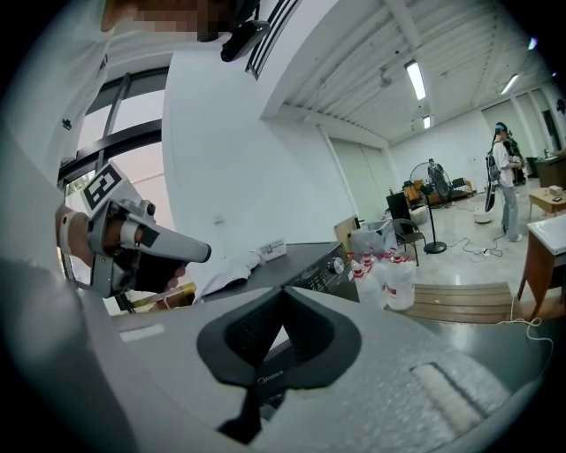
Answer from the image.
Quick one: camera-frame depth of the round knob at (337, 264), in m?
0.473 m.
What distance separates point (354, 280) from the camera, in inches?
21.4 in.
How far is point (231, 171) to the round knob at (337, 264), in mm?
1223 mm.
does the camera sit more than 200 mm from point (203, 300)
Yes.
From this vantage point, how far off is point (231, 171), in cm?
121.8 cm.
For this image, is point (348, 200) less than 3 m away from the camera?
Yes.
